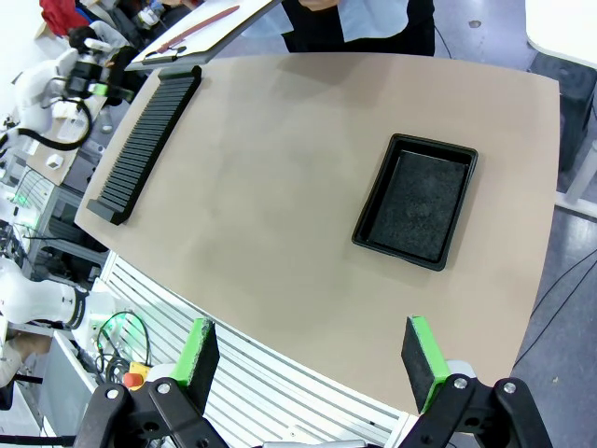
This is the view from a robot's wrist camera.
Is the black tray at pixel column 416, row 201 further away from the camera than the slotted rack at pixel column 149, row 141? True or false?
False

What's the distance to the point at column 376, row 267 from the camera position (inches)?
19.0in

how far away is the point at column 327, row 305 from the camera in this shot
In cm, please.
49.5cm

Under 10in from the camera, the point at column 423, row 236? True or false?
False

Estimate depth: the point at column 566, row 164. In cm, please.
109.0cm

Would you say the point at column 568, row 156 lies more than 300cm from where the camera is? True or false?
False

